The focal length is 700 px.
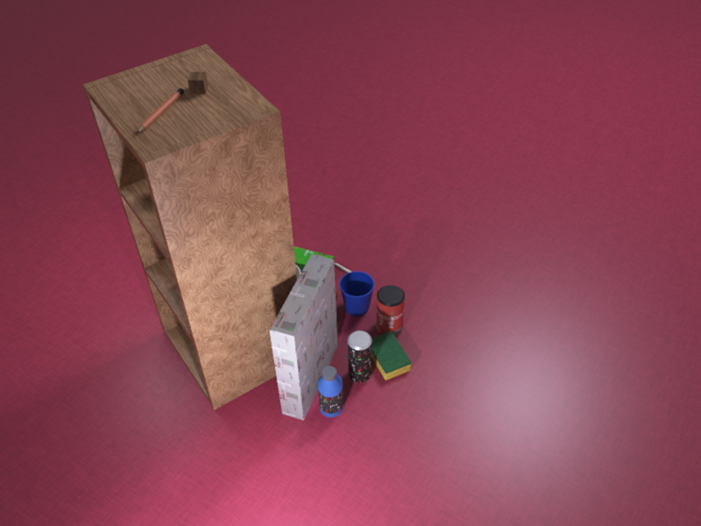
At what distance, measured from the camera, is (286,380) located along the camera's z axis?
1.457 meters

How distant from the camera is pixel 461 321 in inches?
68.41

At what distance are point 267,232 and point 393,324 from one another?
0.477 meters

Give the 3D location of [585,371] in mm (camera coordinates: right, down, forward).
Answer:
(545, 251, 1630)

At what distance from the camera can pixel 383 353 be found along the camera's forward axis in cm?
163.4

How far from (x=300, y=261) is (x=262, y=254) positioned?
1.587 feet

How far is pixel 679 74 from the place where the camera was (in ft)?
8.223

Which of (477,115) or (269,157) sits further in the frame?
(477,115)

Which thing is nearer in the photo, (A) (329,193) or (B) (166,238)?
(B) (166,238)

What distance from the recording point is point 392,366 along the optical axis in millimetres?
1608

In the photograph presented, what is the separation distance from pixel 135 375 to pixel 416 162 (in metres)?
1.055

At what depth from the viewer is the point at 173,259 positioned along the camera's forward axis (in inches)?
48.31

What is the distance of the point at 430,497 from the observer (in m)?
1.423

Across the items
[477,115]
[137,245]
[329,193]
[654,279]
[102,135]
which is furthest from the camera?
[477,115]

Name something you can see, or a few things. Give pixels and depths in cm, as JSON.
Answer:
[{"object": "can", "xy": [390, 309], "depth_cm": 162.8}, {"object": "box", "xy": [305, 336], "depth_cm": 140.6}]

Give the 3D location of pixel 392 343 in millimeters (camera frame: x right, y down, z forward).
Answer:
(100, 188, 1654)

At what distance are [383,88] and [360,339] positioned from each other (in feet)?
4.005

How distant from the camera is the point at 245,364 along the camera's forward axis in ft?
5.039
